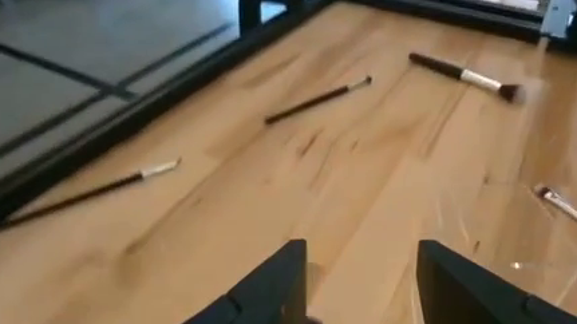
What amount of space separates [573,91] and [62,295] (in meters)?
0.53

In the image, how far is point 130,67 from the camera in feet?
7.68

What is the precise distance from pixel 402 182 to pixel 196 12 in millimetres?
2804

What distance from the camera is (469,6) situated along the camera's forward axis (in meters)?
0.64

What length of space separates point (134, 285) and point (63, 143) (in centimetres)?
16.3

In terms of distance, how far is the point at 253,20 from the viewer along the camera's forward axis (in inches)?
25.28

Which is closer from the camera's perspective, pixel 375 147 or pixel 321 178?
pixel 321 178

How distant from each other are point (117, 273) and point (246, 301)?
0.25 meters

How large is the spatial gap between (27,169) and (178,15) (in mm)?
2735

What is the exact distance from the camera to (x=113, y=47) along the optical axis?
252.5 cm

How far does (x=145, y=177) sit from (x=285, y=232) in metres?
0.13

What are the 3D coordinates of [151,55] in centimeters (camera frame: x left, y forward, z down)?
(73.1, 244.8, -57.2)

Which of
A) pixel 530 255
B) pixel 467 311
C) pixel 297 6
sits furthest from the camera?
pixel 297 6

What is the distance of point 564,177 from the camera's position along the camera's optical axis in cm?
35.9

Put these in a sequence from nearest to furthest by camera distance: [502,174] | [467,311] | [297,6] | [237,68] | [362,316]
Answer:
[467,311], [362,316], [502,174], [237,68], [297,6]

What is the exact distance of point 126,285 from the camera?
288mm

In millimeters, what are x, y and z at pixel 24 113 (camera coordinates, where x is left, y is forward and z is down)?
(1160, 2026, -212)

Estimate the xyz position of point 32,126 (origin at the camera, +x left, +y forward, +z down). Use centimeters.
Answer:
(108.1, 194.1, -14.7)

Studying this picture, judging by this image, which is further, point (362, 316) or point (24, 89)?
point (24, 89)

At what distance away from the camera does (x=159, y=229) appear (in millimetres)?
326

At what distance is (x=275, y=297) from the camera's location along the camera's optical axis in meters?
0.07

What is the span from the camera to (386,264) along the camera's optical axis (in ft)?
0.96

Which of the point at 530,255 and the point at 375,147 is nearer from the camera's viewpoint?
the point at 530,255
